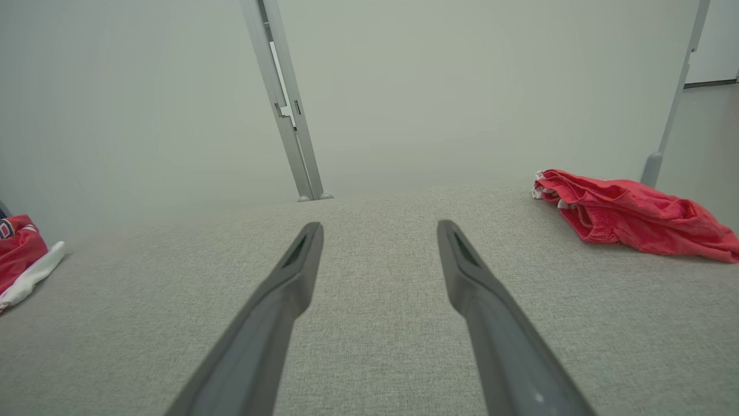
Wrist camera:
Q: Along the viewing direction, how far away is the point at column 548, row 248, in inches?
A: 11.7
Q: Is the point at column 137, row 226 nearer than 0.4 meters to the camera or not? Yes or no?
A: no
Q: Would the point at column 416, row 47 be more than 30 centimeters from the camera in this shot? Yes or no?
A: yes
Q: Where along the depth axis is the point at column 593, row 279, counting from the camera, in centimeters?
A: 25.3
